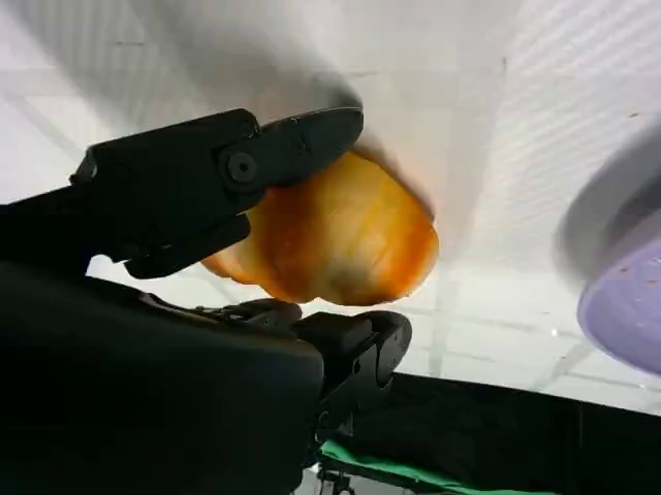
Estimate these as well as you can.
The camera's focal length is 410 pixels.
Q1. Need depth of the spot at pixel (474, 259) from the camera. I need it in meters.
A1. The spot at pixel (474, 259) sits about 0.188 meters away.

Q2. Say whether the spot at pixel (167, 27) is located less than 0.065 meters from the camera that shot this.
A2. Nope

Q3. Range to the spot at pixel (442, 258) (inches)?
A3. Looks like 7.6 inches.

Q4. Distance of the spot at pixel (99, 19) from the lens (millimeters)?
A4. Estimated at 120 millimeters.

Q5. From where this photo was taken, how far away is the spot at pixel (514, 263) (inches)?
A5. The spot at pixel (514, 263) sits about 7.2 inches away.

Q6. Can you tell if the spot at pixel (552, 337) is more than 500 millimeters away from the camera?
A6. Nope

